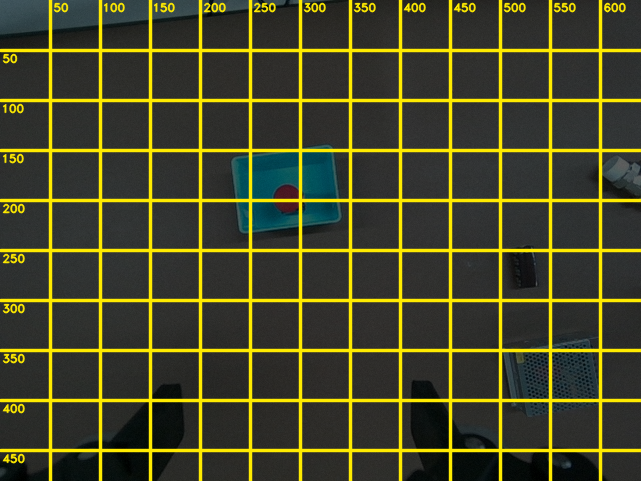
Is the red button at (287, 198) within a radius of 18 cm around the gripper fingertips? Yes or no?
No
